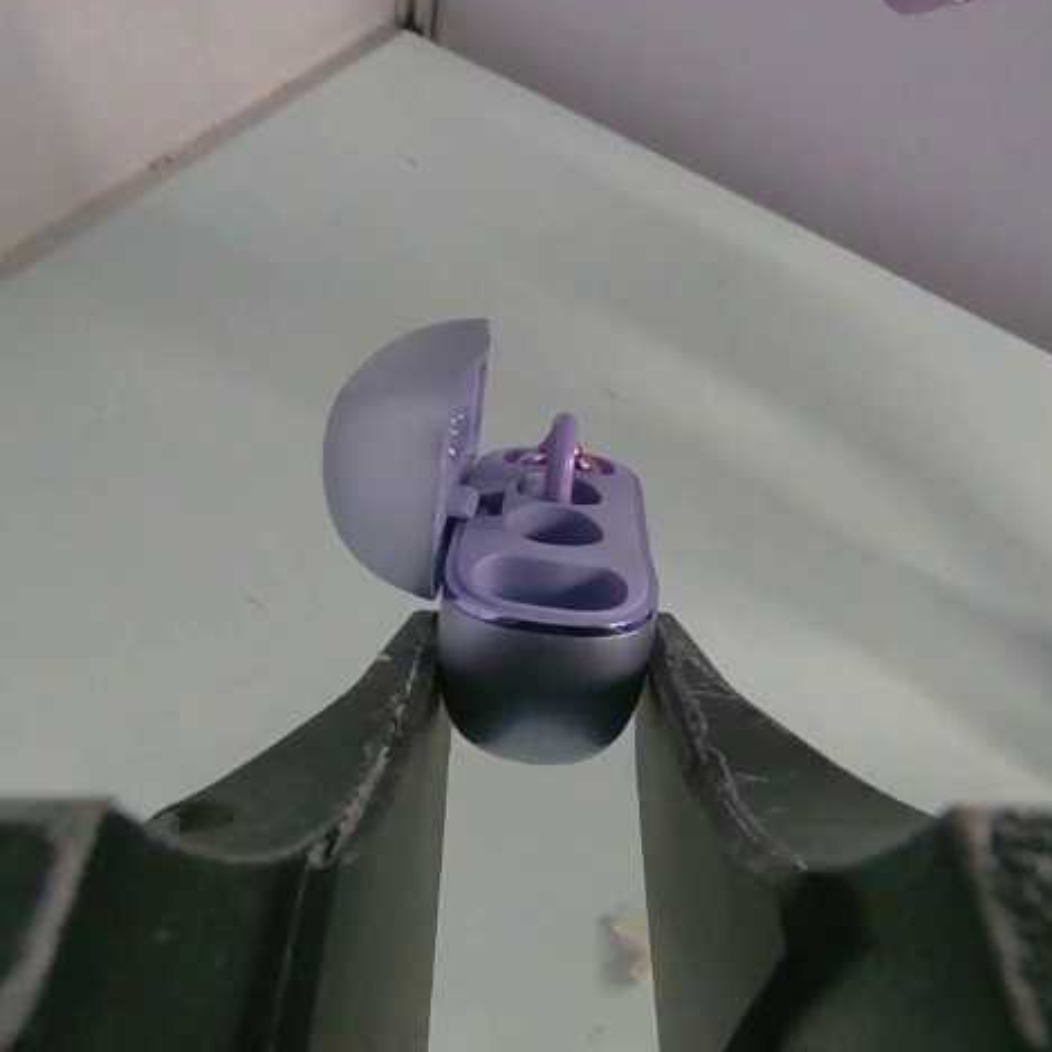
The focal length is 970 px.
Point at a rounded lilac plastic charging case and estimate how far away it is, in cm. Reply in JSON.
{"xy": [505, 534], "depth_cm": 11.8}
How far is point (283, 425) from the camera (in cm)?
51.0
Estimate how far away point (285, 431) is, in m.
0.508
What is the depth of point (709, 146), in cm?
76.5
